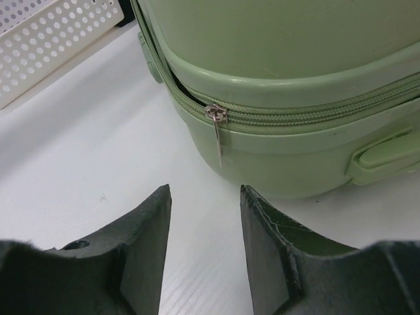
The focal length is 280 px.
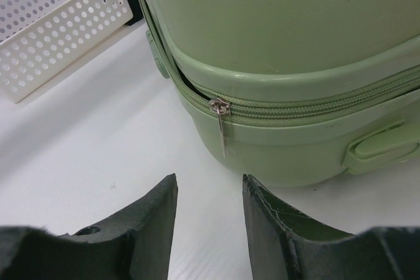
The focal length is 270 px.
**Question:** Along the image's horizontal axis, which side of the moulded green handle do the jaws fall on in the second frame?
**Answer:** Left

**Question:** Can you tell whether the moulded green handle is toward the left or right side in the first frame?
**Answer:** Right

